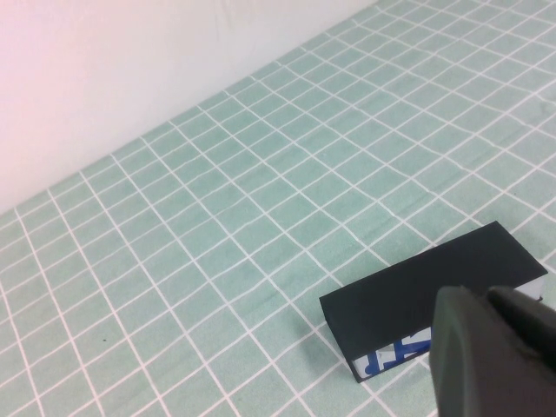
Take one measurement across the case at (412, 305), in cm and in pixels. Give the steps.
Real size ≈ 16.5 cm
Edge pixels: (337, 341), (527, 253)
Size in pixels = √((527 − 337)² + (341 − 253)²) = 209 px
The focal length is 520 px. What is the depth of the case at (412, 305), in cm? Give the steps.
Distance = focal length × real size ÷ size in pixels = 520 × 16.5 ÷ 209 = 41.1 cm
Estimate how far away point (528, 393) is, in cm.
6.8
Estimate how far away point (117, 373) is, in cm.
46.6
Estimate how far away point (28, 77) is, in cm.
57.6
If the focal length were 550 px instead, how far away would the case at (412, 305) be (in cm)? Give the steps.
Distance = focal length × real size ÷ size in pixels = 550 × 16.5 ÷ 209 = 43.4 cm
